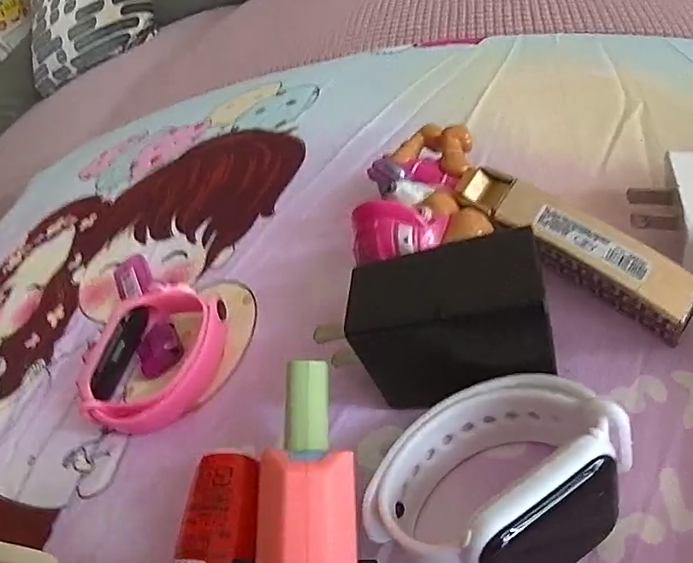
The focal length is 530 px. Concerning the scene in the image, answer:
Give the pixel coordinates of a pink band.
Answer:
[160,356]

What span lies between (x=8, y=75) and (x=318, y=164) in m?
1.428

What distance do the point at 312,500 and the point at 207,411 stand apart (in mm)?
96

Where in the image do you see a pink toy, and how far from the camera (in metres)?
(399, 210), 0.153 metres

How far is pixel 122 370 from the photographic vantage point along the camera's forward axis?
0.195 metres

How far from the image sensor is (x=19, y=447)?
204mm

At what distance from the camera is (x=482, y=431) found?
0.131 metres

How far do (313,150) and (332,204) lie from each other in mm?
53

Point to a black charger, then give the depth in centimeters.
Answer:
(451,322), 12.0 centimeters

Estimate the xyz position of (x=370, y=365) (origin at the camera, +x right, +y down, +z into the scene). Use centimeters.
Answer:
(0.6, 2.2, 13.6)

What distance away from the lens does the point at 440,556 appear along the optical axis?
0.094 m

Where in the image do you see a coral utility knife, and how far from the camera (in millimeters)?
[307,518], 88 millimeters

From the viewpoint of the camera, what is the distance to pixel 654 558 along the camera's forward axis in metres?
0.095

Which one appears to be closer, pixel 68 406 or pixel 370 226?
pixel 370 226

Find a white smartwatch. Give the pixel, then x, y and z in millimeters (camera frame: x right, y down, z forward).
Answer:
(511, 510), at (32, 41, 88)

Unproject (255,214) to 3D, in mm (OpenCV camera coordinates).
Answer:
(-41, -32, 243)

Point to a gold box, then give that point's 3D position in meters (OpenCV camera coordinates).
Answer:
[605, 253], at (0.072, -0.012, 0.136)

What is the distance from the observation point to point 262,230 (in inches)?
9.15

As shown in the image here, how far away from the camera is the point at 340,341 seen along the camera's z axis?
6.89 inches

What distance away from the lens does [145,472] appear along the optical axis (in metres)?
0.166

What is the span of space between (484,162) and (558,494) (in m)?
0.151

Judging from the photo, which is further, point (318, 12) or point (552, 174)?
point (318, 12)

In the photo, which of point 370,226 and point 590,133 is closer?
point 370,226
